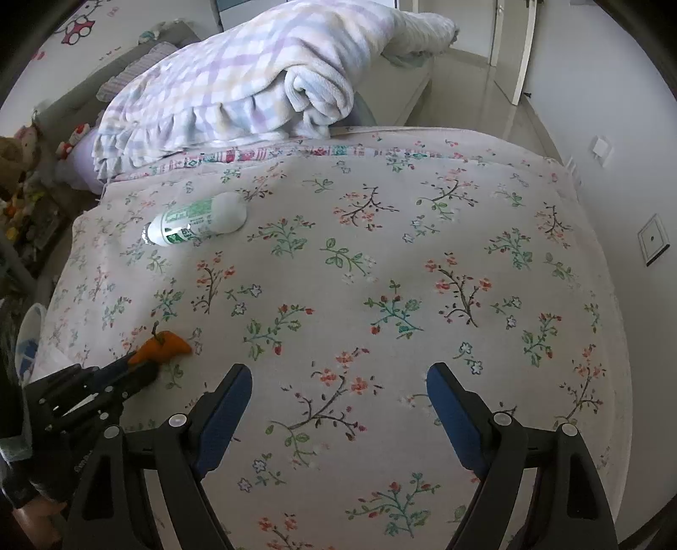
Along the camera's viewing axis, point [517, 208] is 209 millimeters out.
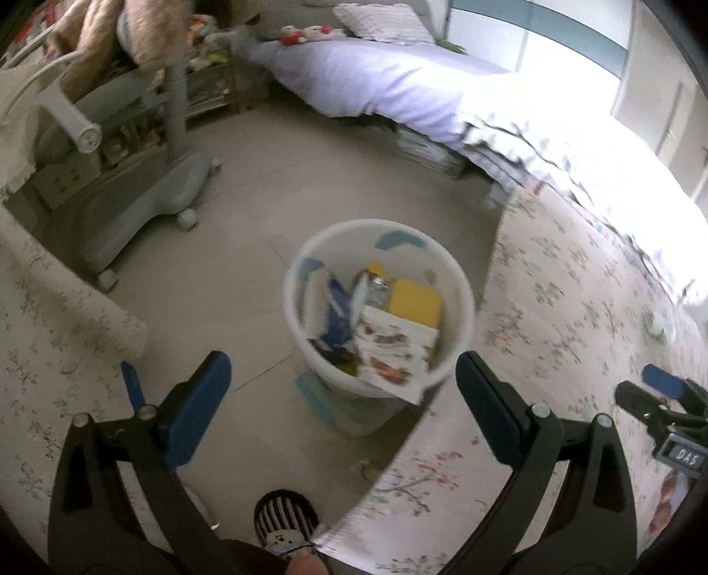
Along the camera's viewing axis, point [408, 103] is 632 millimeters out.
